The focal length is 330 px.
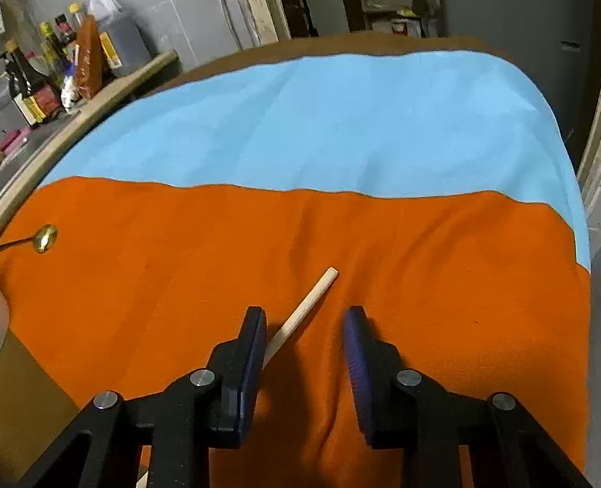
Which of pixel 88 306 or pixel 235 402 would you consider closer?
pixel 235 402

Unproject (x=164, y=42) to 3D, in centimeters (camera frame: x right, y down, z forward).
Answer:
(-31.2, -45.7, 58.8)

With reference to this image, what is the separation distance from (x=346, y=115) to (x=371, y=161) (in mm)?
47

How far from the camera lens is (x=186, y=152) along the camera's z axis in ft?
0.756

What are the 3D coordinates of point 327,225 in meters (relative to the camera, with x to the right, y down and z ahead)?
(0.013, -0.009, 0.158)

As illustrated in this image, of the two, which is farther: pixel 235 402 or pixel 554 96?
pixel 554 96

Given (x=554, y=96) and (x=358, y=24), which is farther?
(x=358, y=24)

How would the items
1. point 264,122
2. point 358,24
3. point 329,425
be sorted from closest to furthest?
point 329,425 → point 264,122 → point 358,24

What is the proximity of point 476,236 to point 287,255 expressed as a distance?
0.089m

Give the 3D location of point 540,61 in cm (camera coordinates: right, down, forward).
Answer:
(68.8, -51.6, 62.3)

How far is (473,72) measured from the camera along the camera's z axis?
0.187m

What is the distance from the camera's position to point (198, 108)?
10.37 inches

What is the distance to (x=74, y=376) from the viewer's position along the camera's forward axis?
135 millimetres

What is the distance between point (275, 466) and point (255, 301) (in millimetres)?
73

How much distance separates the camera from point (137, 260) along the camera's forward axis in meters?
0.177

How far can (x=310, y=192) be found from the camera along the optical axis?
0.172 m

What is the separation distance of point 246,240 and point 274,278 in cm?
2.9

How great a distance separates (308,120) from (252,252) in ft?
0.340

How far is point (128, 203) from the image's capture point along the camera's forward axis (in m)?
0.213

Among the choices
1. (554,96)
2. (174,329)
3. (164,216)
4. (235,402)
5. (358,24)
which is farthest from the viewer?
(358,24)

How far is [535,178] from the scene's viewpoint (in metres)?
0.138

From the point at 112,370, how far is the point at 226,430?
0.103 m

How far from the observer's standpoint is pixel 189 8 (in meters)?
0.507
